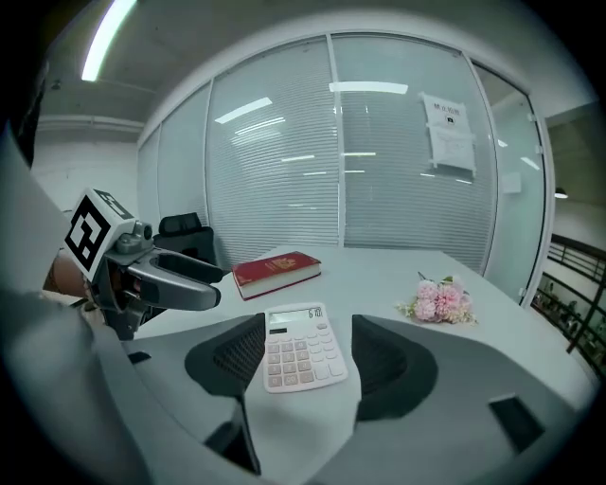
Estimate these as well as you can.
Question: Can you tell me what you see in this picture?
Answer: I see a white table with a calculator between my gripper's jaws, a red book and some pink flowers, with another gripper at the left and glass partitions with blinds behind.

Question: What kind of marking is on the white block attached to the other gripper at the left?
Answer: It has a black-and-white square fiducial marker pattern on it.

Question: Point column 213, row 123 — depth?
Answer: In this image, the depth of point column 213, row 123 is roughly 90.9cm.

Question: Pick the nearer of point column 210, row 242 and the calculator at column 303, row 359.
Answer: When point column 210, row 242 and the calculator at column 303, row 359 are compared by distance to the camera, the closer is the calculator at column 303, row 359.

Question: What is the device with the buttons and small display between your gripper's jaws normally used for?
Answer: It is normally used for doing arithmetic.

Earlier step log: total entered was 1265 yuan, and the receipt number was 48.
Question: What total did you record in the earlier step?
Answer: 1265 yuan

Question: Give the depth of point column 274, row 282 relative to the camera.
Answer: The image puts point column 274, row 282 at a depth of 41.1cm.

